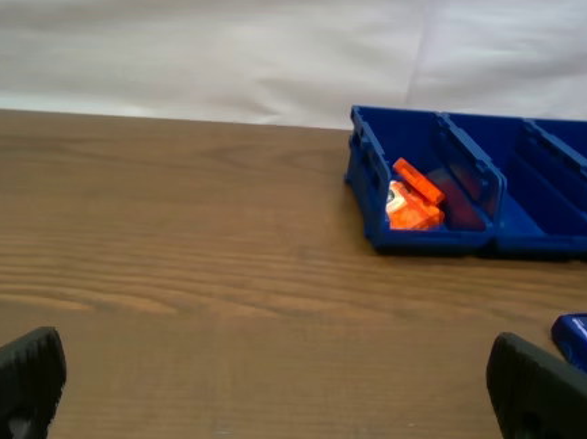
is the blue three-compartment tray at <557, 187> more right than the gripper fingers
yes
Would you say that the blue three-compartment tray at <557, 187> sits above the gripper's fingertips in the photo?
Yes.
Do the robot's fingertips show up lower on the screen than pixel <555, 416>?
No.
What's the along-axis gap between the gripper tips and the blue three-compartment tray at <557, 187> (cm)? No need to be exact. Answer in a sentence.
Looking down the gripper's axis, the fingertips are behind the blue three-compartment tray at <557, 187> by 33 cm.
